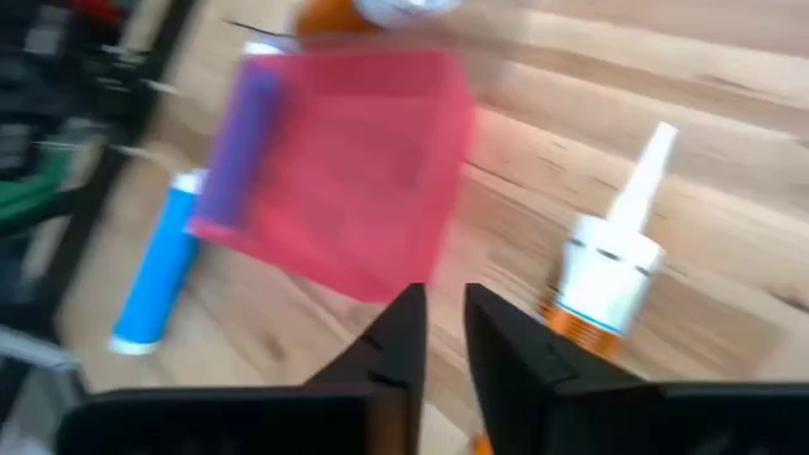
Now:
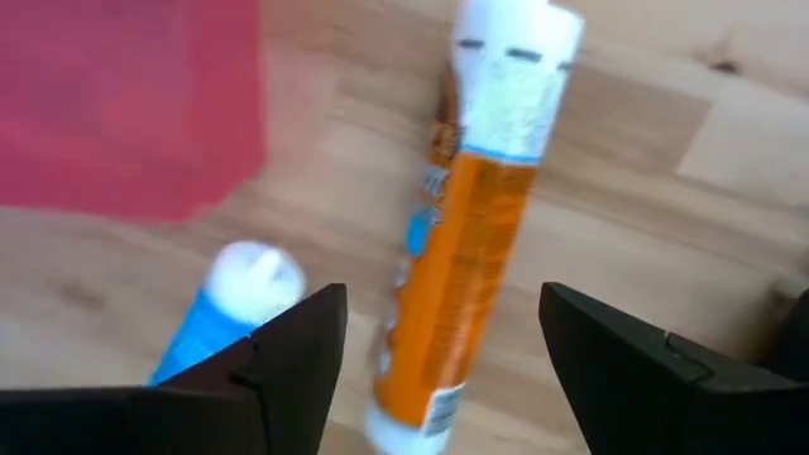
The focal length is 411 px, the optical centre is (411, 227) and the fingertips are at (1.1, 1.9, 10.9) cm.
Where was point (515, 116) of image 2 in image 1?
[601, 293]
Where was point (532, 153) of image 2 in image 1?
[614, 324]
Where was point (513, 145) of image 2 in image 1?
[598, 314]
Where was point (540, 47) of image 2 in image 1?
[621, 253]
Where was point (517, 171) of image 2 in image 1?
[600, 334]
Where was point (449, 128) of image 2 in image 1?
[554, 292]
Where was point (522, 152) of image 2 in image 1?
[606, 321]
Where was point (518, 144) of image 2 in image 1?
[603, 315]
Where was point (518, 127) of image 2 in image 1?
[603, 302]
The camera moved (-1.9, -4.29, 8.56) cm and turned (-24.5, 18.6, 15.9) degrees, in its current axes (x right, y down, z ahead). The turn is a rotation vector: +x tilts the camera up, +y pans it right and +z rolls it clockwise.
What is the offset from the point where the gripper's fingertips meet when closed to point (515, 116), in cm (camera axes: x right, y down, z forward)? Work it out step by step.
Same point in image 1: (601, 293)
Lens distortion: small
Without the rotation = (601, 293) rotated by (24.5, -18.6, -15.9) degrees = (446, 82)
Disparity in x = 446 − 515 = -69 px
Pixels from centre = 446 − 411 = 35 px
Depth = (focal length × move right − pixels from centre × move ahead) / disparity = (411 × (-1.9) − 35 × 8.56) / (-69) = (-780.9 − 299.6) / (-69) = -1080.5 / (-69) = 15.7 cm
Right of the camera = (x − centre x) × depth / focal length = (515 − 411) × 15.7 / 411 = 4.0 cm
Down from the camera = (y − centre y) × depth / focal length = (116 − 227) × 15.7 / 411 = -4.2 cm
From the fingertips = (right, down, depth) − fingertips = (4.0, -4.2, 15.7) − (1.1, 1.9, 10.9) = (2.9, -6.1, 4.8) cm
Between the fingers? no
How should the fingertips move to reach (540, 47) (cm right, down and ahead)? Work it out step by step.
Same point in image 1: (621, 253)
Lens distortion: small
Without the rotation = (621, 253) rotated by (24.5, -18.6, -15.9) degrees = (458, 36)
Disparity in x = 458 − 540 = -82 px
Pixels from centre = 458 − 411 = 47 px
Depth = (focal length × move right − pixels from centre × move ahead) / disparity = (411 × (-1.9) − 47 × 8.56) / (-82) = (-780.9 − 402.32) / (-82) = -1183.22 / (-82) = 14.4 cm
Right of the camera = (x − centre x) × depth / focal length = (540 − 411) × 14.4 / 411 = 4.5 cm
Down from the camera = (y − centre y) × depth / focal length = (47 − 227) × 14.4 / 411 = -6.3 cm
From the fingertips = (right, down, depth) − fingertips = (4.5, -6.3, 14.4) − (1.1, 1.9, 10.9) = (3.4, -8.2, 3.5) cm
Between the fingers? no
